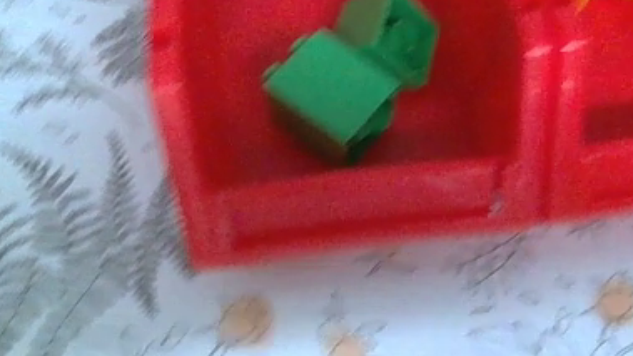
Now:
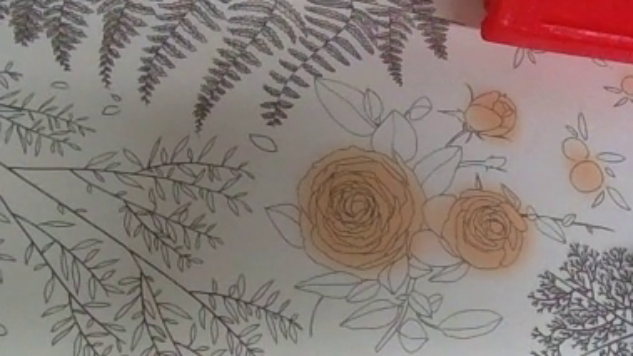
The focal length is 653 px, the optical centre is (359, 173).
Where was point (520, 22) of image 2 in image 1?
[216, 252]
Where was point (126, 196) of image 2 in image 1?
out of view
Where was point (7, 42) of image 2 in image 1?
out of view
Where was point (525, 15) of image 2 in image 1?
[218, 246]
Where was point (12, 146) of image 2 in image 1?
out of view
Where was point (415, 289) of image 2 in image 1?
out of view
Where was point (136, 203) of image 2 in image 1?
out of view
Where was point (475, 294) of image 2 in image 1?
out of view
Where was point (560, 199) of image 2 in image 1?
out of view
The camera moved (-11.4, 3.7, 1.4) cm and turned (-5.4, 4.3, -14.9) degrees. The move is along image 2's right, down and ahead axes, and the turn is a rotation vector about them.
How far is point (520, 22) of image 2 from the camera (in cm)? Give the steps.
In image 1: (216, 252)
Lens distortion: small
With the camera's turn undone = (216, 252) rotated by (5.4, -4.3, 14.9) degrees = (157, 145)
Shift in x = 157 - 520 = -363 px
Pixels from centre = 157 - 359 = -202 px
Depth = (focal length × move right - pixels from centre × move ahead) / shift = (653 × (-11.4) - (-202) × 1.4) / (-363) = (-7444.2 - (-282.8)) / (-363) = -7161.4 / (-363) = 19.7 cm
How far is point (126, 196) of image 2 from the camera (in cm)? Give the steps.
In image 1: out of view, so can't triangulate
Estimated depth ≈ 19.0 cm
